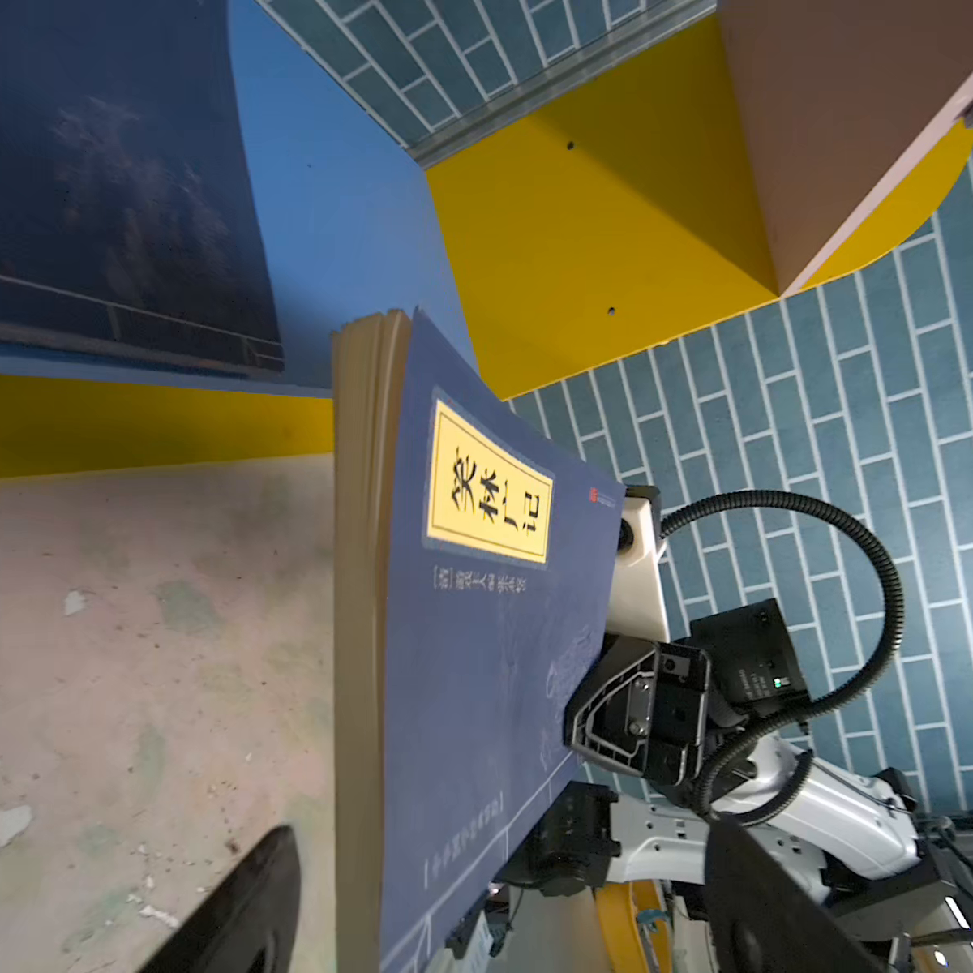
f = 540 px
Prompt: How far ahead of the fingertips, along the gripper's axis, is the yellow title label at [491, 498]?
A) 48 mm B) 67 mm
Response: B)

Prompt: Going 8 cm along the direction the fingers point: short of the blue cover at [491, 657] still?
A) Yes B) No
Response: B)

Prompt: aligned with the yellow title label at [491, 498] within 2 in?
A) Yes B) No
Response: A)

